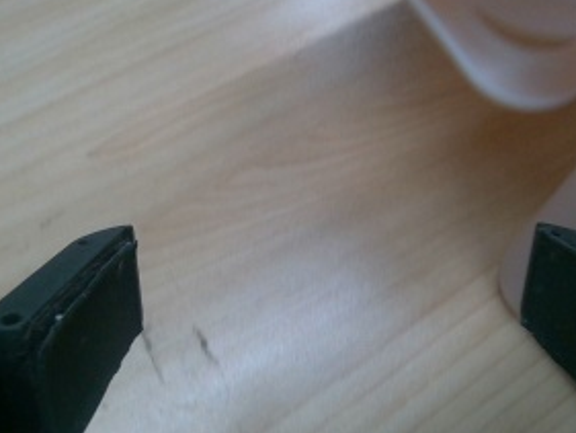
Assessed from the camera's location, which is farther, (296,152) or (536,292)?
(296,152)

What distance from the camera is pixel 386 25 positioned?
266 millimetres

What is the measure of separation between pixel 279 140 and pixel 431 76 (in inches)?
3.67

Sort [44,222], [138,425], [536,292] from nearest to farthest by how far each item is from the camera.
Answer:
[536,292]
[138,425]
[44,222]

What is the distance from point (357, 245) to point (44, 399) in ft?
0.52

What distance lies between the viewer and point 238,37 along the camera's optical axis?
0.874 ft

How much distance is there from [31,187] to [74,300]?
18.6 cm

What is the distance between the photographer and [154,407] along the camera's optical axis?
6.91 inches

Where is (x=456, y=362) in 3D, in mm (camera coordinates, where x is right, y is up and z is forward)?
(68, -59, 180)

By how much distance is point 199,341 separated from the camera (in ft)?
0.61

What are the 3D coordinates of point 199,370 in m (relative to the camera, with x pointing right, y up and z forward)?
(-0.036, -0.063, 0.181)

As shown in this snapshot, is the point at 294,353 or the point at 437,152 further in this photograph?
the point at 437,152

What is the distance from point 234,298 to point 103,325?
0.12 metres

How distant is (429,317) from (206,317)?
3.75 inches

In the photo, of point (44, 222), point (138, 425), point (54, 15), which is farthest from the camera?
point (54, 15)

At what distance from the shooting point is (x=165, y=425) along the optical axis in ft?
0.57

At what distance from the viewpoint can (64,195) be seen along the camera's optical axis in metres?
0.22

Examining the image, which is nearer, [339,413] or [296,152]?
[339,413]

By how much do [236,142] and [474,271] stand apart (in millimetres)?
131

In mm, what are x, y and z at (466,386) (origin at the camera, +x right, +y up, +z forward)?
(71, -68, 176)

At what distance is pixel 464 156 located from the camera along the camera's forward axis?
0.22 meters

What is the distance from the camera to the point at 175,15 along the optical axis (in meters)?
0.28

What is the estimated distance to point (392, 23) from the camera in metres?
0.27
